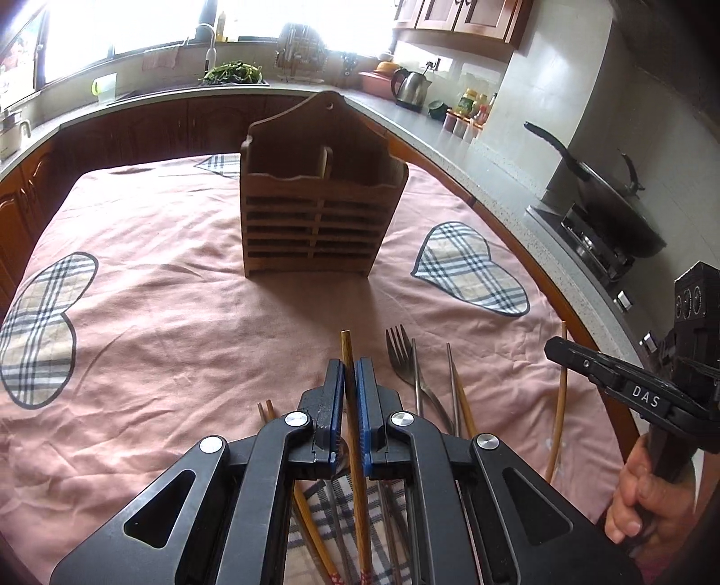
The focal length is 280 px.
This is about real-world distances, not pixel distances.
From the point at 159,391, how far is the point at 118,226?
258 mm

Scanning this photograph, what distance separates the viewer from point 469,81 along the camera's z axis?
38.27 inches

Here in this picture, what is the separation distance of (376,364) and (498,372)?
0.459ft

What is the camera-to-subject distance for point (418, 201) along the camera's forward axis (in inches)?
19.09

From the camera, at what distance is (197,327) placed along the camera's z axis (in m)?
0.222

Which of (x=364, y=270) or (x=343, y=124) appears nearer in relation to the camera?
(x=343, y=124)

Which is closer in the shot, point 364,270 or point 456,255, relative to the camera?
point 364,270

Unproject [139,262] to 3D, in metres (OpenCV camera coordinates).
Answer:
(-0.235, -0.037, 0.250)

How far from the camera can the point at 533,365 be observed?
0.897ft

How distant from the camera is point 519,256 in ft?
1.510

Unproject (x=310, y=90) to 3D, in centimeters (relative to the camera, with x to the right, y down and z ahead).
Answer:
(-16.5, -92.8, 100.4)

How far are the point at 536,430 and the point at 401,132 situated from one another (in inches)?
32.47

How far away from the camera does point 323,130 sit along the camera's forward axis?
0.766ft

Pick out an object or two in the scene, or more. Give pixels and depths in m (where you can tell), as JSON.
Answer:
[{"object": "fork", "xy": [401, 356], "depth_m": 0.254}, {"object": "kitchen counter", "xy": [495, 180], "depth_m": 0.604}, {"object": "kettle", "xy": [412, 88], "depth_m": 1.104}, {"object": "pink cloth", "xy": [180, 315], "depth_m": 0.225}, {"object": "stove", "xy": [591, 244]}, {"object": "slatted wooden utensil holder", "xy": [315, 216], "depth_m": 0.244}]

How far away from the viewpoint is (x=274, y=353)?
0.747ft

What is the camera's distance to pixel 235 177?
1.334 ft

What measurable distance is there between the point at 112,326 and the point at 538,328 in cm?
50.8
